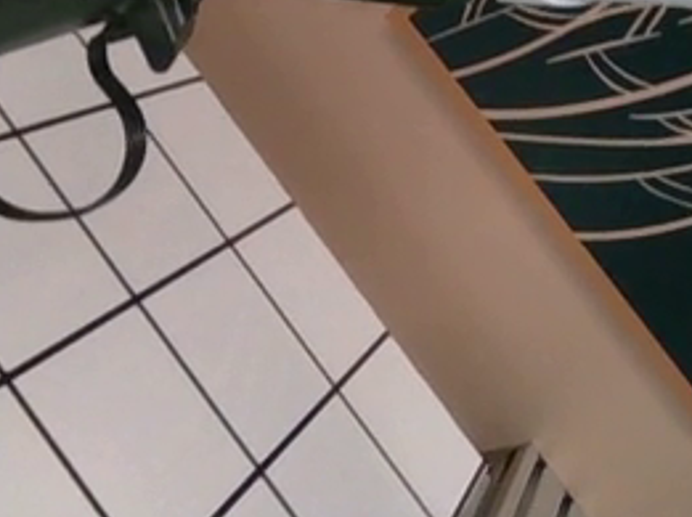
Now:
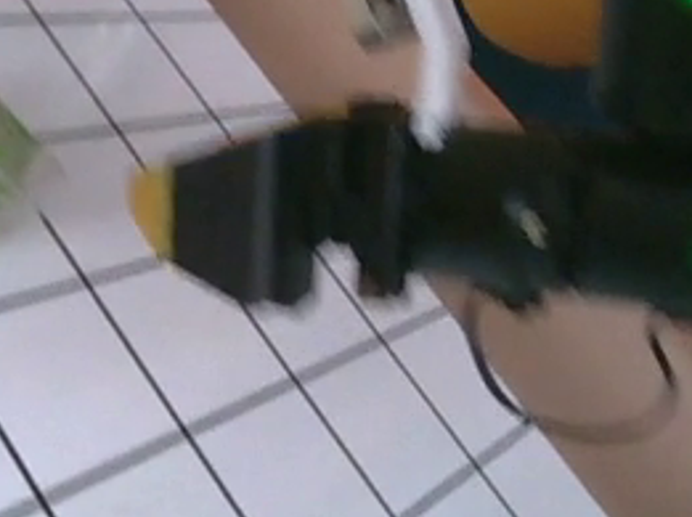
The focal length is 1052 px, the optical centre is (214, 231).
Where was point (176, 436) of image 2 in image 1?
out of view
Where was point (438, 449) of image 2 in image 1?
[188, 222]
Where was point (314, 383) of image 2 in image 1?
[41, 136]
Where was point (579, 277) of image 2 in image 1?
moved
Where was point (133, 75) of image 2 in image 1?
out of view
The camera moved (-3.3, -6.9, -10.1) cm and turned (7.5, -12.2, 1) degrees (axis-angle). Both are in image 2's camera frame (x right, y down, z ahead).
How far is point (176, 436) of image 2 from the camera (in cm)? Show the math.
Same point in image 1: out of view, so can't triangulate
Depth ≈ 54.3 cm
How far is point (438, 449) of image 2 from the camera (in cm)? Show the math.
Same point in image 1: (188, 222)
Lens distortion: small
Corrected for the turn = (188, 222) rotated by (-7.5, 12.2, -1) degrees = (416, 360)
Disparity in y = 360 - 449 = -89 px
Pixels from centre = 360 - 231 = 129 px
Depth = (focal length * move down - pixels from centre * move ahead) / disparity = (1052 * (-6.9) - 129 * (-10.1)) / (-89) = (-7258.8 - (-1302.9)) / (-89) = -5955.9 / (-89) = 66.9 cm
